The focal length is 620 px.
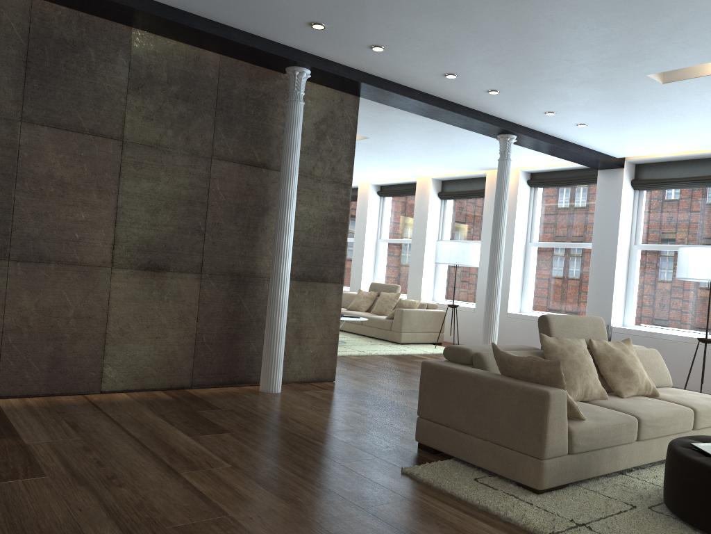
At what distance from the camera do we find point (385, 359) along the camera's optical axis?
8205mm

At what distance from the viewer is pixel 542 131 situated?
740cm

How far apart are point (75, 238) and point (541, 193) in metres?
7.57

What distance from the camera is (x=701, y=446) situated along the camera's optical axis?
3.26 meters

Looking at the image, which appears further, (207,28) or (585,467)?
(207,28)

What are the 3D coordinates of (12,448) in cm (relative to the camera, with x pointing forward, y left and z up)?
(342, 191, -100)

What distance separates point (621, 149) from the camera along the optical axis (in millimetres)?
7985

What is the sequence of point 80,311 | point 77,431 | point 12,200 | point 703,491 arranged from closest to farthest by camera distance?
point 703,491, point 77,431, point 12,200, point 80,311

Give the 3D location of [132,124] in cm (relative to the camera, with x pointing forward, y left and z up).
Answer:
(491, 177, 114)

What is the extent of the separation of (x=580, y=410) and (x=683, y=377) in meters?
5.11

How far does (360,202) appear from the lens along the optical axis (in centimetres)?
1332

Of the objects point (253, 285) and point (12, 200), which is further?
point (253, 285)

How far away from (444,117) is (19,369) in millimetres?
4748

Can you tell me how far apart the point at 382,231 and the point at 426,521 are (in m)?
10.5

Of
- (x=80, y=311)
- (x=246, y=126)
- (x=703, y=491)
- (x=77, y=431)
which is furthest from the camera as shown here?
(x=246, y=126)

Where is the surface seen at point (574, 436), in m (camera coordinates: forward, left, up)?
(3.48, -1.24, -0.96)

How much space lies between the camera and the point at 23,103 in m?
4.43

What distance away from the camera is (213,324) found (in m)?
5.42

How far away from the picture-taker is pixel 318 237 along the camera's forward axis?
6.05 m

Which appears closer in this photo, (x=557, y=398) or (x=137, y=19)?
(x=557, y=398)

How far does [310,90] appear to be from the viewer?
590cm

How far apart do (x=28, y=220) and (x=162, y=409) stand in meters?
1.69

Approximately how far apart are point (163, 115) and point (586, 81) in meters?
3.68
